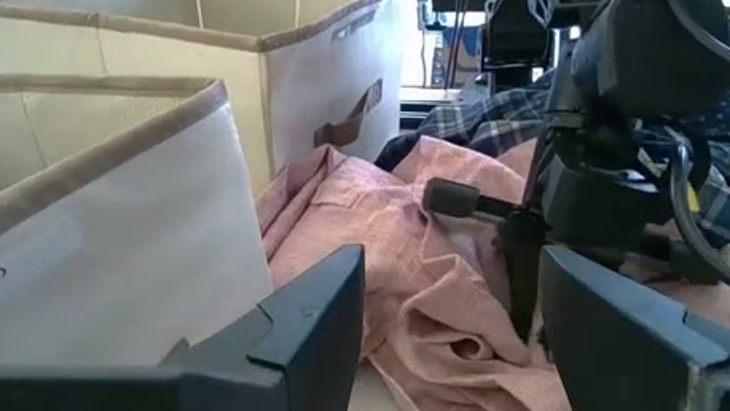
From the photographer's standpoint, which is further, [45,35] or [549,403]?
[45,35]

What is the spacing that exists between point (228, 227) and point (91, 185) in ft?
0.291

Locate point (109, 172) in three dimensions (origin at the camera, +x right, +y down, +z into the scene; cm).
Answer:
(-9.0, -1.2, 18.7)

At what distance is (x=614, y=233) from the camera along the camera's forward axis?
10.50 inches

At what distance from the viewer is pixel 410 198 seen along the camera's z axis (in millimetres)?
376

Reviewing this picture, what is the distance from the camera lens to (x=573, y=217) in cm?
26.7

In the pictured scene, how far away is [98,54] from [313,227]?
212 mm

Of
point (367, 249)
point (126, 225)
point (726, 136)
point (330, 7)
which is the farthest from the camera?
point (330, 7)

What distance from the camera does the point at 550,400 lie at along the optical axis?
0.292m

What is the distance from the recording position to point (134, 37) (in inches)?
14.95

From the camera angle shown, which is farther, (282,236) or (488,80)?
(488,80)

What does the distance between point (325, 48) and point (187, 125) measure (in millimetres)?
215

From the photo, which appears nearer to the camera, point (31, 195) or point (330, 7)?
point (31, 195)

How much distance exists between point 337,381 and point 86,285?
13.8 centimetres

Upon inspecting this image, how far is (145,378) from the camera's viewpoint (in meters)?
0.036

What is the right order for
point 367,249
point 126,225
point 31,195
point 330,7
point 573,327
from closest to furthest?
point 573,327 < point 31,195 < point 126,225 < point 367,249 < point 330,7

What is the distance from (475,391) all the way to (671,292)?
5.78 inches

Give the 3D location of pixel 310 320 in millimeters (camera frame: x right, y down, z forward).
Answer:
(-7, 16, 73)

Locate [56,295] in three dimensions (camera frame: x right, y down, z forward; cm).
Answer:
(-10.1, 2.9, 17.5)

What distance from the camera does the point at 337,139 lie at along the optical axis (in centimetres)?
47.5

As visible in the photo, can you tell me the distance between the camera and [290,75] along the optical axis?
37.3cm

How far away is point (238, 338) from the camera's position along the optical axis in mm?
69

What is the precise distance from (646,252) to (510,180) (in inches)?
3.96
